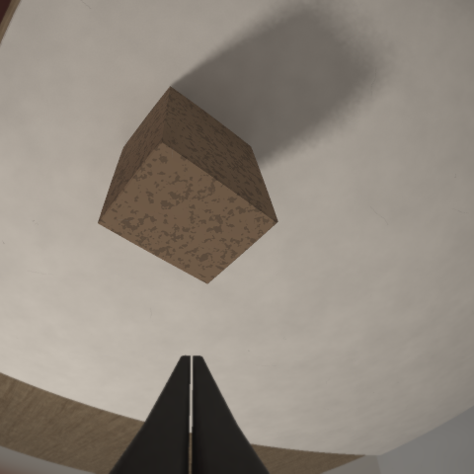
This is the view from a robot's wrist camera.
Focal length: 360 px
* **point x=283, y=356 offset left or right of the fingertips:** 0.115 m right
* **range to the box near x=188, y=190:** 0.167 m
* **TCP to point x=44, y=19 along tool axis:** 0.171 m
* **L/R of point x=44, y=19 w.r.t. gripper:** left
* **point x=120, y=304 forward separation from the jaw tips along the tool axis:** 0.174 m
